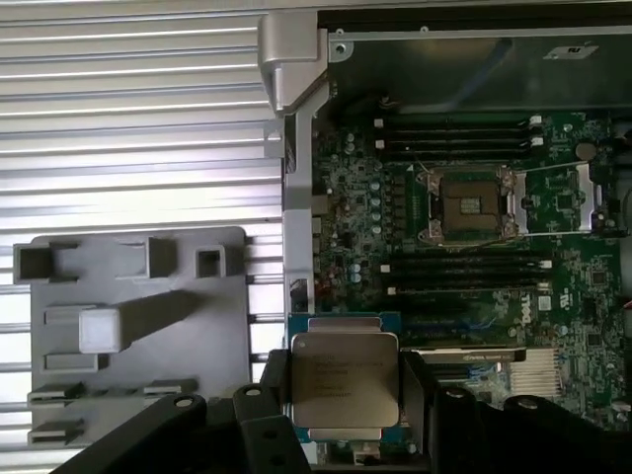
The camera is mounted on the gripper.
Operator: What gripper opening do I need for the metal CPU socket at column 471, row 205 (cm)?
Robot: About 5.2 centimetres
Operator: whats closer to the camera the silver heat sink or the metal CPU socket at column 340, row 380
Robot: The metal CPU socket
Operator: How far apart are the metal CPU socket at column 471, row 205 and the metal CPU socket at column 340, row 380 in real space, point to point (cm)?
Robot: About 28.1 centimetres
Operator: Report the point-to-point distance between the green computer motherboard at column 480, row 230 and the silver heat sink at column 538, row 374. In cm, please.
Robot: About 14.4 centimetres
